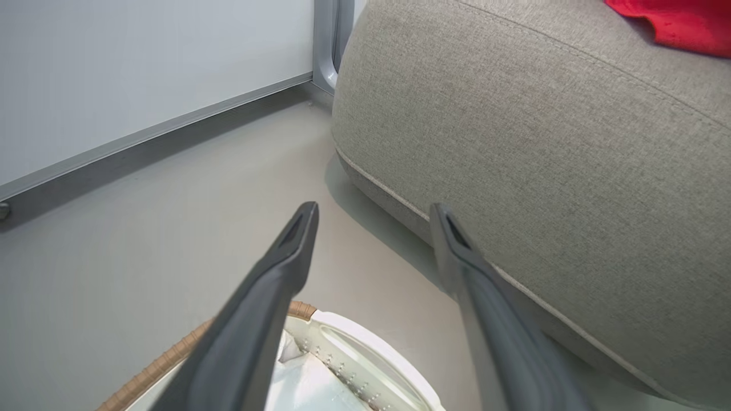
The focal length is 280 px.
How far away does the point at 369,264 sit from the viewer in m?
0.41

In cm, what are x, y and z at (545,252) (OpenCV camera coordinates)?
(17.1, 5.4, 26.4)

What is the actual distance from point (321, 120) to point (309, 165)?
144mm

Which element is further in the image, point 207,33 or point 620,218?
point 207,33

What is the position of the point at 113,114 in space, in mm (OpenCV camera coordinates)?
(-340, -109, 358)

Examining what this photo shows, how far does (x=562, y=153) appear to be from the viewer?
218 millimetres

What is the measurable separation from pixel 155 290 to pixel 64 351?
0.322 feet

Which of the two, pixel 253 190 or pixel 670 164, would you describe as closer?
pixel 670 164

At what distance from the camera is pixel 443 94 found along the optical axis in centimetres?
25.4

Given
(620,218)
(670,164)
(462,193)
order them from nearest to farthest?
(670,164) → (620,218) → (462,193)

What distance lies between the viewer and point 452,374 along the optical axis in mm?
339

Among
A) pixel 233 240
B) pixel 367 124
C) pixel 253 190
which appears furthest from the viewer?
pixel 253 190

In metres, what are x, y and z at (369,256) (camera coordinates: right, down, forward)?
(0.005, 0.091, 0.422)

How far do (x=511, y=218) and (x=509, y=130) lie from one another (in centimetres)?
8.7

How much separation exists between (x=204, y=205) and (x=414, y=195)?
0.31 metres

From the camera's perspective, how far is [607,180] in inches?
8.16

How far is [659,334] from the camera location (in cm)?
23.3

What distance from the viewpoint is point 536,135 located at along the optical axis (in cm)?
22.4

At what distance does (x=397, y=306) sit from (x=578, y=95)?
31.0 centimetres

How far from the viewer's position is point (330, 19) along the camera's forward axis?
0.55 meters

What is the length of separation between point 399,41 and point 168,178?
40.2cm

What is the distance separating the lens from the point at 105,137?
0.37 m
